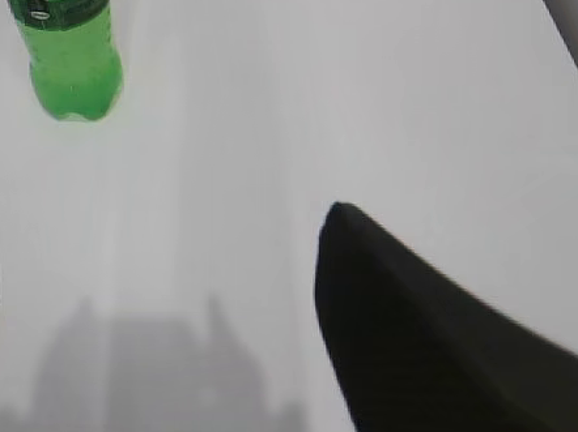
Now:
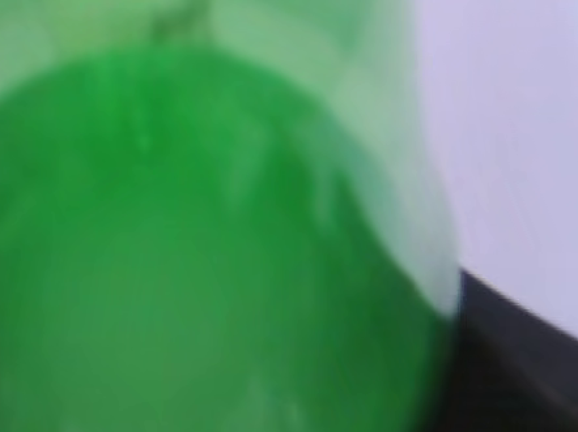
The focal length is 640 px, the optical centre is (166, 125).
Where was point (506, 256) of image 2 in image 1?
[224, 34]
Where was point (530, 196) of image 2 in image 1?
[237, 13]
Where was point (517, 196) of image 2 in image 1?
[232, 14]
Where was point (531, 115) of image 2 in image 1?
out of view
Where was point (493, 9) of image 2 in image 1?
out of view
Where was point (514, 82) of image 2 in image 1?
out of view
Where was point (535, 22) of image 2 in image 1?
out of view
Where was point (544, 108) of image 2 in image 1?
out of view
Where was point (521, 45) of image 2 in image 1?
out of view
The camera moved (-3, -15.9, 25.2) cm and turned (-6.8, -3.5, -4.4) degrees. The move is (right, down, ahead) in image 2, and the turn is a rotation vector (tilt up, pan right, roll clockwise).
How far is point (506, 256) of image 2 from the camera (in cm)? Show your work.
Match in image 1: (224, 34)
Lens distortion: small
Without the rotation = (224, 34) rotated by (6.8, 3.5, 4.4) degrees = (276, -40)
Shift in y = -40 - 256 = -296 px
Pixels from centre = -40 - 125 = -165 px
Depth = (focal length * move down - pixels from centre * move ahead) / shift = (640 * (-15.9) - (-165) * 25.2) / (-296) = (-10176 - (-4158)) / (-296) = -6018 / (-296) = 20.3 cm
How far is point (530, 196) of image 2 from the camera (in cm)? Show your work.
Match in image 1: (237, 13)
Lens distortion: small
Without the rotation = (237, 13) rotated by (6.8, 3.5, 4.4) degrees = (291, -61)
Shift in y = -61 - 196 = -257 px
Pixels from centre = -61 - 125 = -186 px
Depth = (focal length * move down - pixels from centre * move ahead) / shift = (640 * (-15.9) - (-186) * 25.2) / (-257) = (-10176 - (-4687.2)) / (-257) = -5488.8 / (-257) = 21.4 cm
